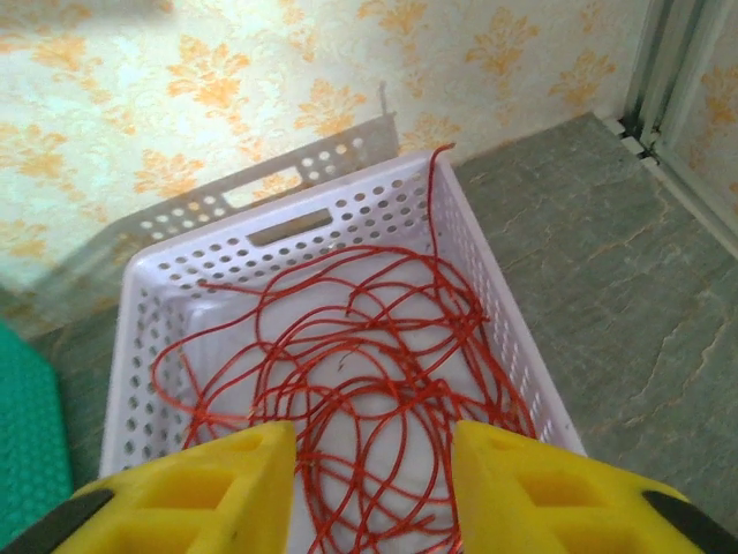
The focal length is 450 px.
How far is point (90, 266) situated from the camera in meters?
0.42

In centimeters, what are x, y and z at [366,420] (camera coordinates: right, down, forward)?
(-0.5, 10.3, 31.4)

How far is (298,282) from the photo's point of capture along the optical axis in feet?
1.27

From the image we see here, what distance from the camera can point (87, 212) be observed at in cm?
37.4

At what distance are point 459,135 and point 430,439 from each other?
0.867 ft

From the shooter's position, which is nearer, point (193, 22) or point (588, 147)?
point (193, 22)

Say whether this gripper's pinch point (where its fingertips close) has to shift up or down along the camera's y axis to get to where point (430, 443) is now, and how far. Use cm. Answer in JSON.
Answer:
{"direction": "down", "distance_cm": 7.7}

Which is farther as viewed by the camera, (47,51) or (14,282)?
(14,282)

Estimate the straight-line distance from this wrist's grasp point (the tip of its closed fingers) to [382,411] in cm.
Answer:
23.0

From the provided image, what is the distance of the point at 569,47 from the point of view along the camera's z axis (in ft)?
1.20

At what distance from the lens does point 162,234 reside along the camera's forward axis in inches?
16.21

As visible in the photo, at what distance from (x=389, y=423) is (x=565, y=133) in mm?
307

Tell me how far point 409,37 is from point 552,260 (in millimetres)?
198

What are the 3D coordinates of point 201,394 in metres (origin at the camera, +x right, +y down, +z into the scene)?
(-0.133, 0.093, 0.346)

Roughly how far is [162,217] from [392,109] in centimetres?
22.2

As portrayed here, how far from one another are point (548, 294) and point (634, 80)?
22.6 cm

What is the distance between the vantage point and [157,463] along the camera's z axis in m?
0.07

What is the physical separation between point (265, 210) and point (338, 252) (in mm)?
72

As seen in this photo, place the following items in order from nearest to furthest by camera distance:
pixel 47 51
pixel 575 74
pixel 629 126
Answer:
pixel 47 51 < pixel 575 74 < pixel 629 126

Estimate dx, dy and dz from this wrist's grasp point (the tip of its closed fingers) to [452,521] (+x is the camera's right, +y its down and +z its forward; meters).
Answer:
(0.047, 0.114, 0.176)

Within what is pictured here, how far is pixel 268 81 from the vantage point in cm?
32.6

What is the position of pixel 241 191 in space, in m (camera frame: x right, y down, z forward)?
(-0.116, -0.072, 0.396)

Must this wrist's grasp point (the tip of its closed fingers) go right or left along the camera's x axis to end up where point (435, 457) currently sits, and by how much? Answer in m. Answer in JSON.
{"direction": "right", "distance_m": 0.039}

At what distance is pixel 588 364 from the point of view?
30.3 cm

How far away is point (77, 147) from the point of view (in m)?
0.33

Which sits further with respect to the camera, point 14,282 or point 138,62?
point 14,282

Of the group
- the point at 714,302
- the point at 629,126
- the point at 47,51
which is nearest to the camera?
the point at 47,51
